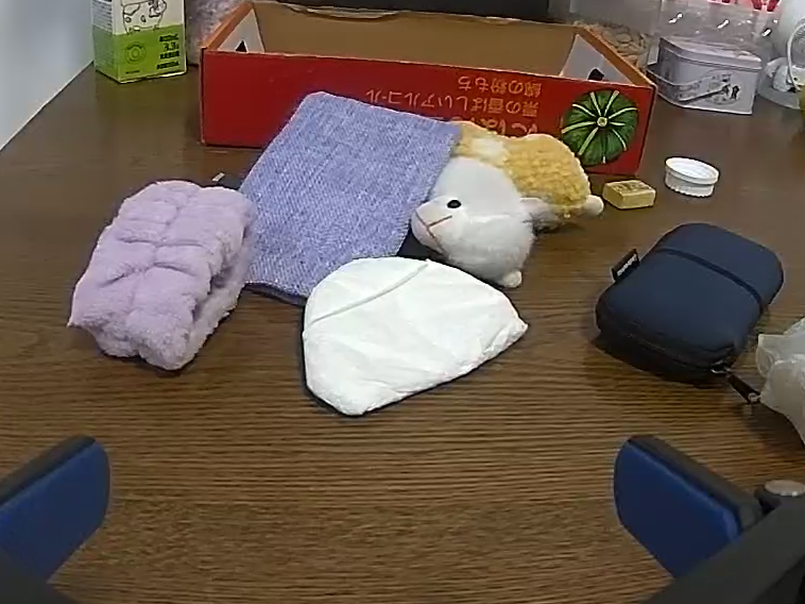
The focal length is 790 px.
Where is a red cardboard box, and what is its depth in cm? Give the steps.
Location: (500, 73)
Edges: (202, 69), (651, 103)
Span in pixels = √((651 - 202)² + (103 - 69)²) = 450 px
Real span ≈ 32.0 cm
Distance from the camera = focal length × real span / span in pixels = 790 × 32.0 / 450 = 56.2 cm
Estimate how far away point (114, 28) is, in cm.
68.3
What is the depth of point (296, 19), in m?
0.74
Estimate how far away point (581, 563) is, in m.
0.24
